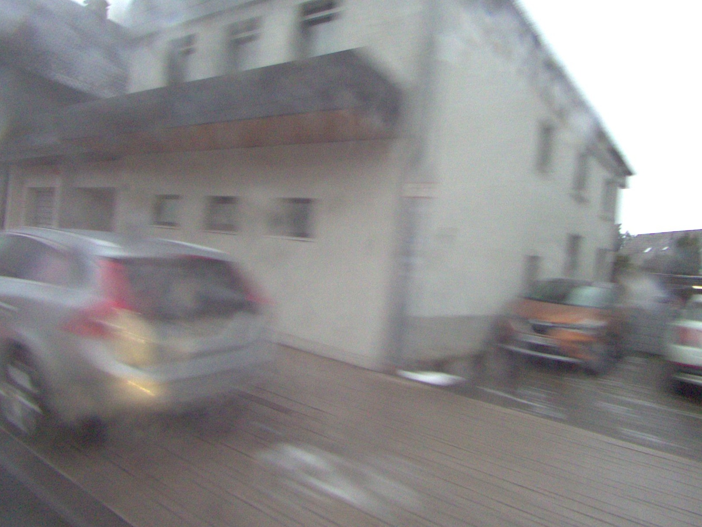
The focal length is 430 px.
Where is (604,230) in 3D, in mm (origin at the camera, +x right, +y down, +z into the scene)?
(8819, -1100, 14511)

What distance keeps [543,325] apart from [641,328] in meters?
5.44

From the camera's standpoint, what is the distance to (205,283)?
384 centimetres

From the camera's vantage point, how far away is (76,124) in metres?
8.65

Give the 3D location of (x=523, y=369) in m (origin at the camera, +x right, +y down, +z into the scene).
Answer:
(2.94, 1.72, 7.15)

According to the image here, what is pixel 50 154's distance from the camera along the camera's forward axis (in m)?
6.85

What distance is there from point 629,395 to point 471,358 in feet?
8.11

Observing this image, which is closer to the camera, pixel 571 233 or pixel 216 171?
pixel 216 171

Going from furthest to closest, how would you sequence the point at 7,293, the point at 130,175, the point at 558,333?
the point at 130,175 → the point at 558,333 → the point at 7,293

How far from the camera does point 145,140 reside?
925 cm

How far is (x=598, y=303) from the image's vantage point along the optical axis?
6836 mm

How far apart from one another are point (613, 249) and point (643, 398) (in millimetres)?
11259

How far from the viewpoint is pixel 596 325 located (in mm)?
6956

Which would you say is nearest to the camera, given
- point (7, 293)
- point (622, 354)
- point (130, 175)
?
point (7, 293)

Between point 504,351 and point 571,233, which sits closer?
point 504,351

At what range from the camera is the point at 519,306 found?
306 inches

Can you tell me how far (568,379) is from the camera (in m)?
6.76

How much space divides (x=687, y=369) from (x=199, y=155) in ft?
29.0

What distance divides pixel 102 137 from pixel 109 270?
643cm

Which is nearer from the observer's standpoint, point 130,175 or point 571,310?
point 571,310

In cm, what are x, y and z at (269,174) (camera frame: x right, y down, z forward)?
(-135, -143, 736)

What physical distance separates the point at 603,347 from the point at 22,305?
7.53 m

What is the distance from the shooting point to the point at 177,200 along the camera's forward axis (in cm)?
887
